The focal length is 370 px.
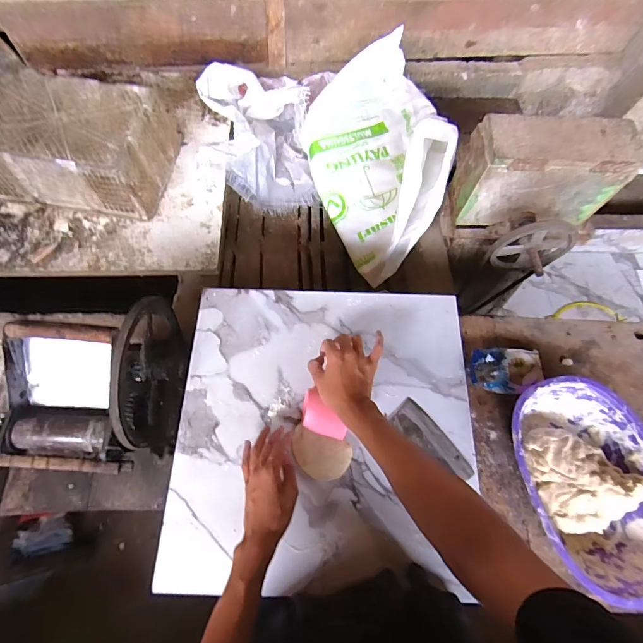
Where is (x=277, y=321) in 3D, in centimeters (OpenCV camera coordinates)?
(-8.3, -0.1, 70.2)

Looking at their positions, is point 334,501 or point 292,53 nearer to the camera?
point 334,501

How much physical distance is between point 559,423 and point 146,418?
0.737 meters

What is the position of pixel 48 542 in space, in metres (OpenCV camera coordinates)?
(-0.890, 0.723, 1.208)

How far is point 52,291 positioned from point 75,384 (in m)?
0.413

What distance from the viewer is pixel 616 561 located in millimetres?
560

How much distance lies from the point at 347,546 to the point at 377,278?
68.2 cm

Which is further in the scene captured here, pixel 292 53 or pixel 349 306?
pixel 292 53

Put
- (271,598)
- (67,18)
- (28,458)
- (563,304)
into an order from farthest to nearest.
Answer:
(563,304) > (67,18) > (28,458) > (271,598)

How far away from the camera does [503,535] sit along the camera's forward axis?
1.099 feet

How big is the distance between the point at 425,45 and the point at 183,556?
1672 millimetres

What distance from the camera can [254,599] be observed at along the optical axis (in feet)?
1.408

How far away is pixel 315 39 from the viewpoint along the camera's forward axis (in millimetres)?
1283

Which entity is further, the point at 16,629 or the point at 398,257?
the point at 16,629

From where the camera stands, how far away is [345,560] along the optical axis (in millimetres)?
557

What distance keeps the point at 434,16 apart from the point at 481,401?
132.7cm

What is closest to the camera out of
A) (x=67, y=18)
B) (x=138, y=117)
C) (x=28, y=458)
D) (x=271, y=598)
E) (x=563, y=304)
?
(x=271, y=598)

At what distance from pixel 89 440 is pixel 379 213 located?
0.901m

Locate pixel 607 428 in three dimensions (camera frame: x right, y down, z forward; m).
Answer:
(0.483, 0.180, 0.624)

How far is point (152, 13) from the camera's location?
1.176 m

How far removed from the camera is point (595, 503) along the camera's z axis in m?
0.548

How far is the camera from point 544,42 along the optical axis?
137.1cm

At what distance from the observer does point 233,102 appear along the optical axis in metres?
1.201
